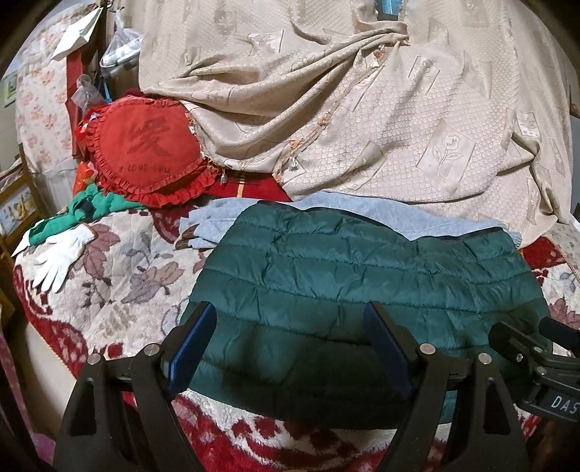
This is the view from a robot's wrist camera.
The distance from the camera to the light blue sweater at column 333, row 200 is 456 mm.
The depth of the beige patterned cover at column 363, row 108 minus the depth of the dark green quilted puffer jacket at column 363, row 283 comes out to 218 mm.
Judging by eye, the surface at column 458, row 213 is 427 mm from the camera.
Looking at the surface at column 288, row 54 and the surface at column 306, row 319, the camera sits closer to the surface at column 306, row 319.
The depth at the red heart cushion at column 152, row 152 is 433 mm.
From the lens, the surface at column 372, row 203 is about 433 mm away.
The picture puts the surface at column 255, row 187 at a depth of 526 mm.
